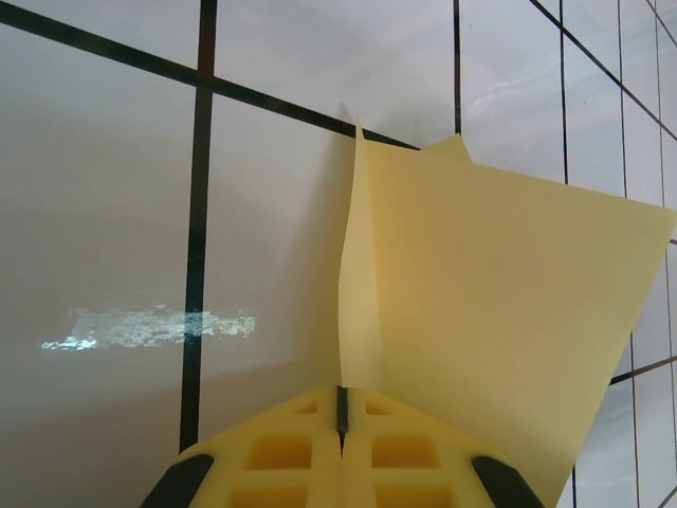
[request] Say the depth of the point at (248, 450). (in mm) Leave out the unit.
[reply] 68
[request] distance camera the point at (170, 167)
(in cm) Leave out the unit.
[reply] 9.0
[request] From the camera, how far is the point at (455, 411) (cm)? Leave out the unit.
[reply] 10.9
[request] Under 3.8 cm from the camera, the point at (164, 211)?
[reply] nope
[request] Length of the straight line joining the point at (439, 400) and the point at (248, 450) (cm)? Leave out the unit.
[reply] 6.1
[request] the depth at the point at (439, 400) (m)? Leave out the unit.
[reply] 0.112
